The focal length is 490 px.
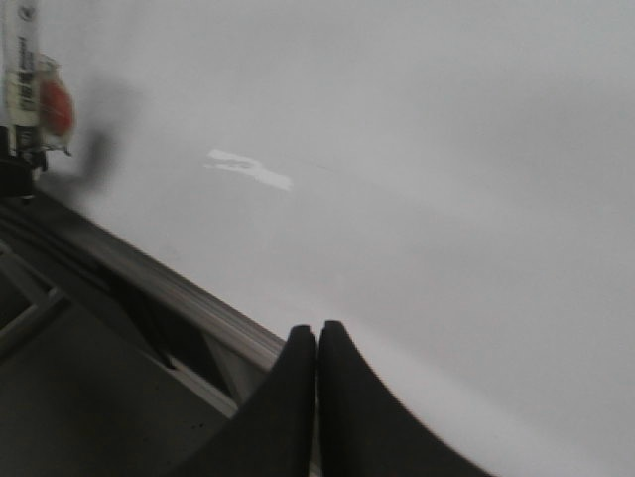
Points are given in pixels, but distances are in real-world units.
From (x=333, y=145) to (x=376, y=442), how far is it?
0.183 meters

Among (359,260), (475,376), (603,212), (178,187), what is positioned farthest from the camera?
(178,187)

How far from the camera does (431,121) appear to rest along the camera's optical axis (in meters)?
0.215

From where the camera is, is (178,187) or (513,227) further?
(178,187)

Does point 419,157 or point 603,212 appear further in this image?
point 419,157

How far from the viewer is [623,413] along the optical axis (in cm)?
18.9

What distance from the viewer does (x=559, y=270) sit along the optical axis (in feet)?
0.645

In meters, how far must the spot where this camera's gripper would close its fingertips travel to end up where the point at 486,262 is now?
0.116

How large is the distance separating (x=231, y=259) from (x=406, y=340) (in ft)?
0.338

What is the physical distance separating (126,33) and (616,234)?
281 mm

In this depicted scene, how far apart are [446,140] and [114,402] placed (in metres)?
1.064

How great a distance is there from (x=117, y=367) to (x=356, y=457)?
1.172 metres

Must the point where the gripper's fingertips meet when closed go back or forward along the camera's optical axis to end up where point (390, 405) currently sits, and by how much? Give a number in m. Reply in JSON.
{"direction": "back", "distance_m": 0.039}

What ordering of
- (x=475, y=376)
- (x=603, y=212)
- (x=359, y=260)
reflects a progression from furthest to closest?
1. (x=359, y=260)
2. (x=475, y=376)
3. (x=603, y=212)

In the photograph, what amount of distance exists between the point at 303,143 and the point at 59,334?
3.722 ft

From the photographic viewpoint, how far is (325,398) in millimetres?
90

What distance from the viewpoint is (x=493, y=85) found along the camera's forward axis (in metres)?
0.203

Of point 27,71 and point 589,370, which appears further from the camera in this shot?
point 27,71

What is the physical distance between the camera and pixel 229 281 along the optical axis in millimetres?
268

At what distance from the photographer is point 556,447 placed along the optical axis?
0.199 metres

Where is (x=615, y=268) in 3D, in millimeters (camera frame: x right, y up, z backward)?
(115, -16, -189)

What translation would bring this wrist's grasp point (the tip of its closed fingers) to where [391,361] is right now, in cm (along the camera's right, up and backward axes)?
(3.3, -3.1, -11.2)

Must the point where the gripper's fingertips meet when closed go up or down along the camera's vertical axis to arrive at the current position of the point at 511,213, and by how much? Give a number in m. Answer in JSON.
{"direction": "up", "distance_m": 0.038}

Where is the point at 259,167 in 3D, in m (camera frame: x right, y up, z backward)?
(-0.029, 0.031, -0.257)

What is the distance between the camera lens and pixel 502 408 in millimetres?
208

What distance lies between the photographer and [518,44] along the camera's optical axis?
0.199m

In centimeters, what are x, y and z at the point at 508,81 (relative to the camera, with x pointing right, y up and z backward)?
(7.9, 5.9, -20.1)
